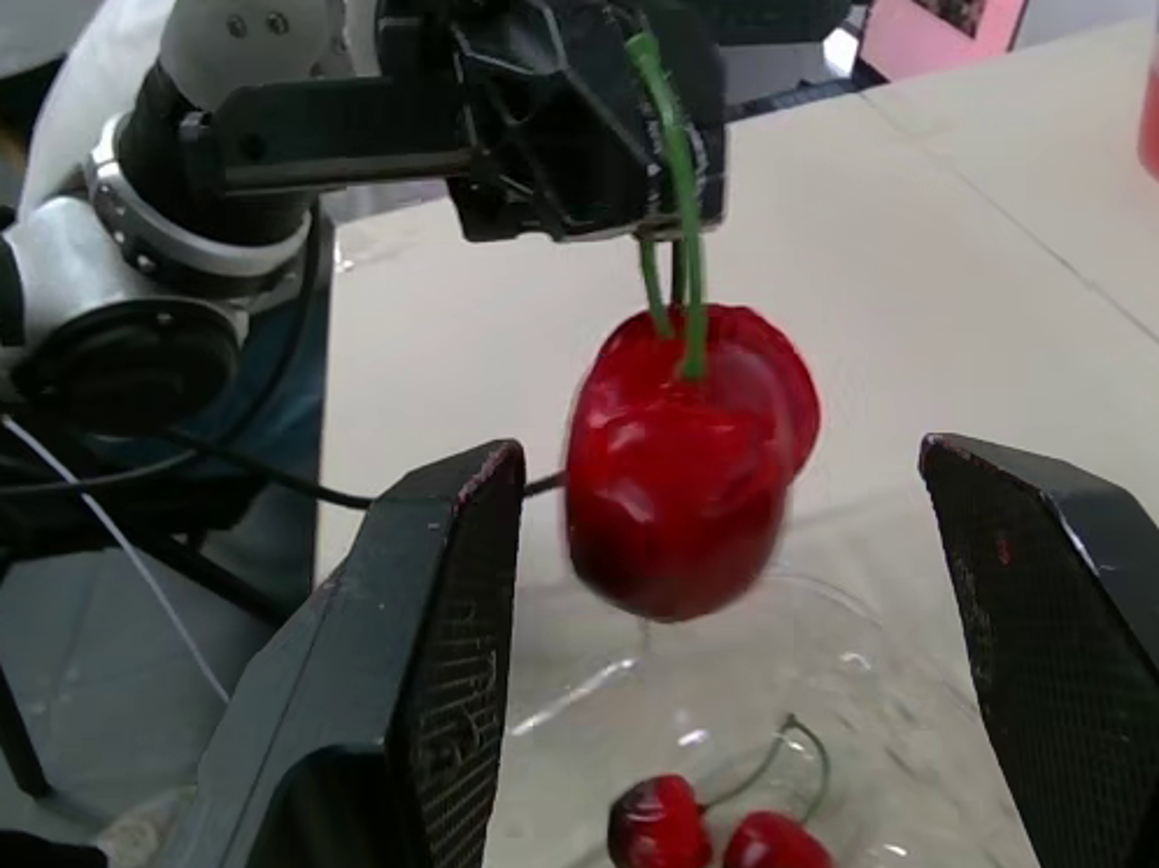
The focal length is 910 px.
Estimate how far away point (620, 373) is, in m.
0.10
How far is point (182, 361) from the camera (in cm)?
29.2
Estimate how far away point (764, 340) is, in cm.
10.2
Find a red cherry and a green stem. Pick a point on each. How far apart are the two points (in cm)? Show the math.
Red cherry: pixel (657, 831), depth ≈ 25.7 cm
Green stem: pixel (641, 47), depth ≈ 8.3 cm
Offset across the image ≈ 15.6 cm
Depth offset = 25.7 − 8.3 = 17.4 cm
Straight-line distance = √(offset across the image² + depth offset²) = √(15.6² + 17.4²) = 23.4 cm
